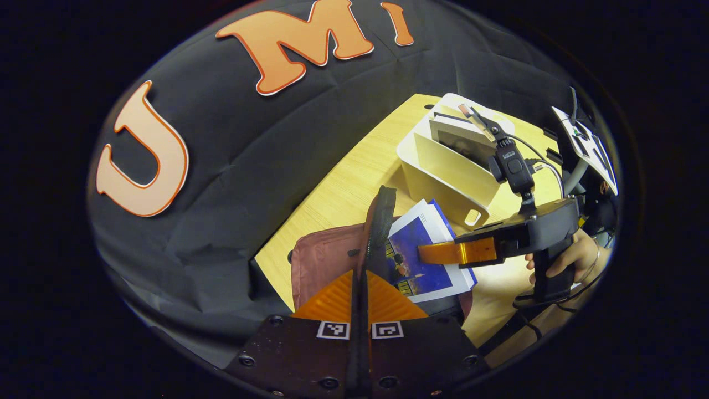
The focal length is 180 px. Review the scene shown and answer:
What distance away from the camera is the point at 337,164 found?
2.163 feet

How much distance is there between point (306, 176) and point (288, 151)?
5.35 inches

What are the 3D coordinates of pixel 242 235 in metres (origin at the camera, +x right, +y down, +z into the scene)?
(-0.339, 0.108, 0.457)

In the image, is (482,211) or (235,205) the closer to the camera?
(482,211)

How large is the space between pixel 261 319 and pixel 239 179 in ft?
1.68

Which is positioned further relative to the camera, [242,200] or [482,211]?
[242,200]

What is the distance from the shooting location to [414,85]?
2.299 feet

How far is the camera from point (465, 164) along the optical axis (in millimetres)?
331

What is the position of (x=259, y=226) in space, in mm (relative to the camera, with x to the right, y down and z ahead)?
(-296, 82, 499)

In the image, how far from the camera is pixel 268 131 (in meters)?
0.34

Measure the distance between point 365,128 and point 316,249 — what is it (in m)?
0.55

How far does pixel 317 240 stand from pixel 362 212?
18.2 cm

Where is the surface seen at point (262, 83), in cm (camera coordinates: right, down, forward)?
(-18.2, -27.4, 23.9)

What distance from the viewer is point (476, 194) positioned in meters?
0.38

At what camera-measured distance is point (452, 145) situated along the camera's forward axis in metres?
0.36

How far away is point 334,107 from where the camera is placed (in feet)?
1.44

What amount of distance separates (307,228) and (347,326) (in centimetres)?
52.0

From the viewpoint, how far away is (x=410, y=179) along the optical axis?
15.64 inches

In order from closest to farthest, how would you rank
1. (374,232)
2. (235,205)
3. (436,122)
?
(374,232), (436,122), (235,205)

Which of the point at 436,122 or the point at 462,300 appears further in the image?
the point at 436,122

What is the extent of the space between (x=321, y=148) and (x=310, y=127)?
9.9 cm

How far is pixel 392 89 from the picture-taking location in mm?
594

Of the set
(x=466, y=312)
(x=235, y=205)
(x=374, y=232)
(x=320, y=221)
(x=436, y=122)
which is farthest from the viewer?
(x=320, y=221)
